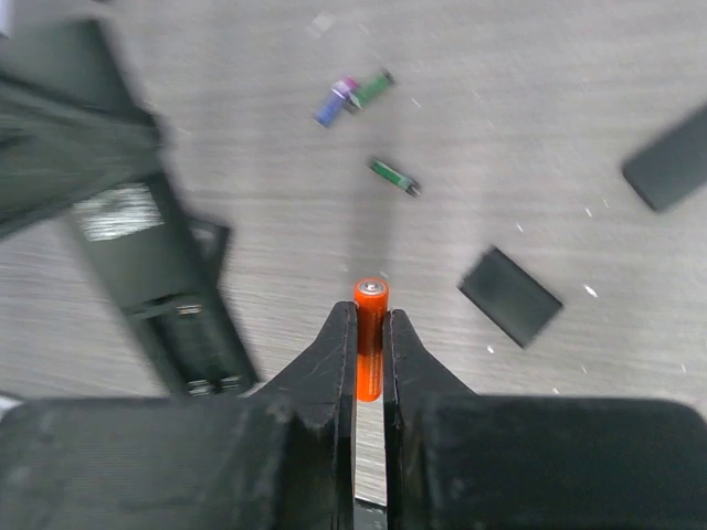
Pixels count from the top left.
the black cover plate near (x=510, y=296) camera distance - 12.5 inches
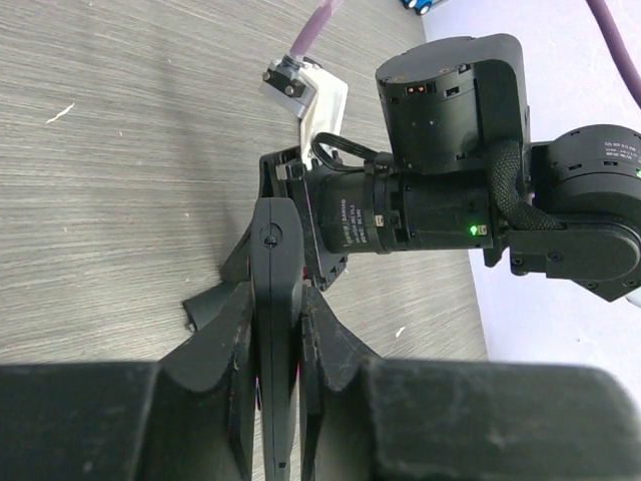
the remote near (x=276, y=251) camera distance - 4.3 inches
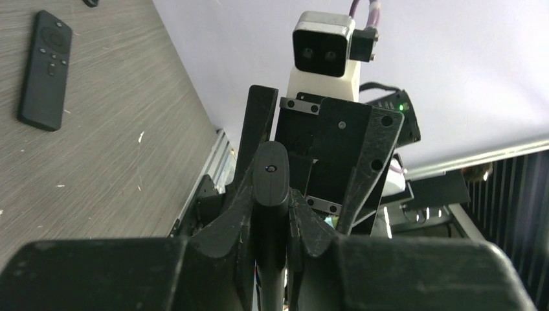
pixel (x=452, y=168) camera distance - 32.5 inches
